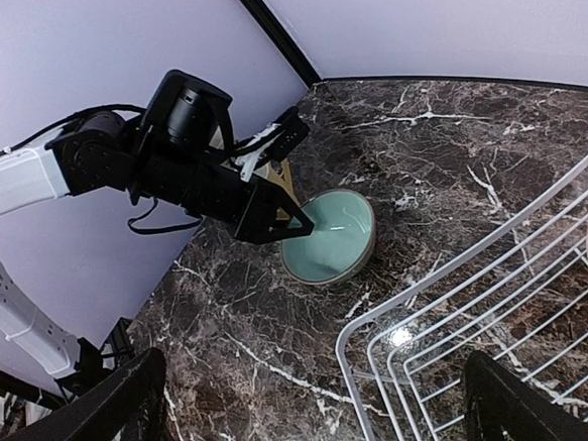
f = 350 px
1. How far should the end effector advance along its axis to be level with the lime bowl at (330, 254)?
28 centimeters
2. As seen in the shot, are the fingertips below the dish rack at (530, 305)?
yes
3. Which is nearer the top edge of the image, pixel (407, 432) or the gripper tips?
the gripper tips
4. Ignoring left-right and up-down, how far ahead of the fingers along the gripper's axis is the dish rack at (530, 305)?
14 centimeters
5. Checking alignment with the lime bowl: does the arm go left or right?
right
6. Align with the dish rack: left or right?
right
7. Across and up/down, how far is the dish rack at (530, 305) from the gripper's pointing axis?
20 centimeters right; 12 centimeters down
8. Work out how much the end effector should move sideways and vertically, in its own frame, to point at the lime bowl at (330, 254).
2 centimeters right; 15 centimeters down
